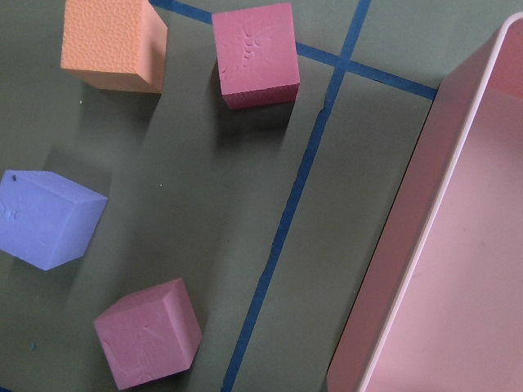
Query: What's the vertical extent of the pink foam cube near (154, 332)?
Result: 57 millimetres
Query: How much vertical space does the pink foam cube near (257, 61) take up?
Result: 58 millimetres
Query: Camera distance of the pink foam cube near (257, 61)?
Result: 284 millimetres
